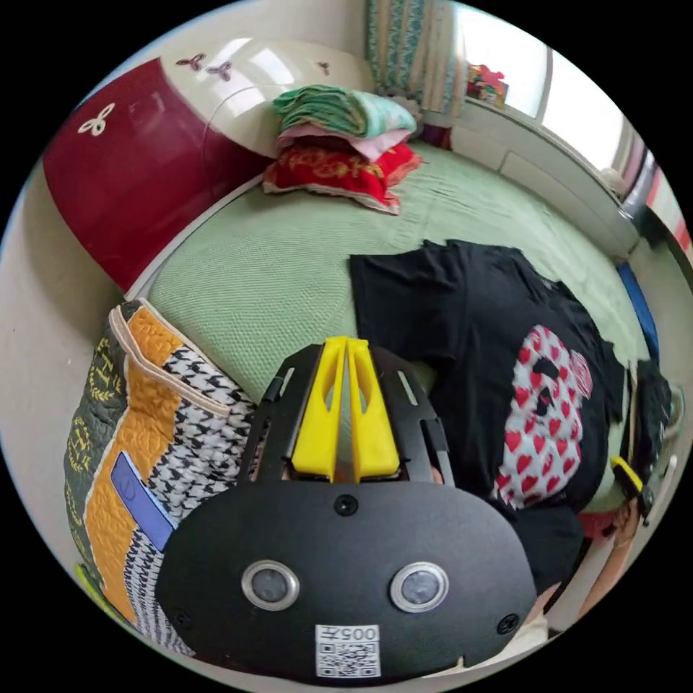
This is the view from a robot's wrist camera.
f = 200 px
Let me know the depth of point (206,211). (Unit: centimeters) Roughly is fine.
33 centimeters
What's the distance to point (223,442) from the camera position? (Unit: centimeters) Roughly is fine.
24 centimeters
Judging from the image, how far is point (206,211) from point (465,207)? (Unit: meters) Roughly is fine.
0.67 meters
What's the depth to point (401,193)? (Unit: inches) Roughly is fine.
17 inches
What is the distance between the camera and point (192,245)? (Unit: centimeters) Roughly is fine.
32 centimeters
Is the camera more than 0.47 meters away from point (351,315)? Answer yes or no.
No
